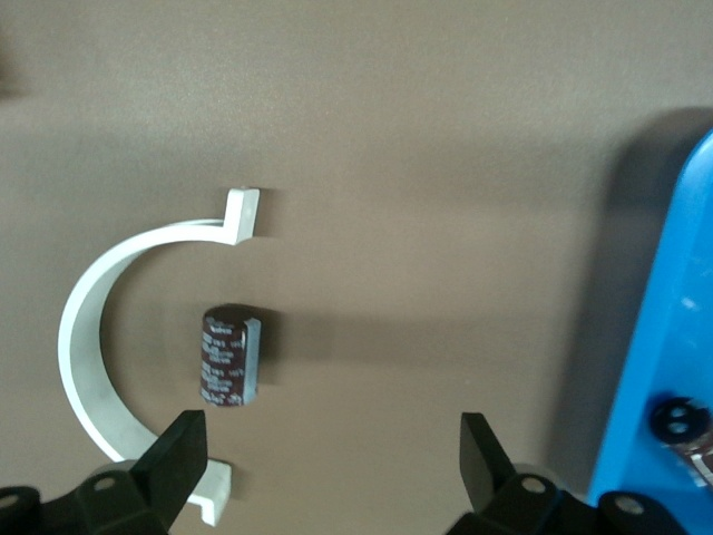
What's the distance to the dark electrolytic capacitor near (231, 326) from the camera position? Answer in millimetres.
209
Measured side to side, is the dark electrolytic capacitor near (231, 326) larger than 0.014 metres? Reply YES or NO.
YES
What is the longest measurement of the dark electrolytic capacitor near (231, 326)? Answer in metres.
0.051
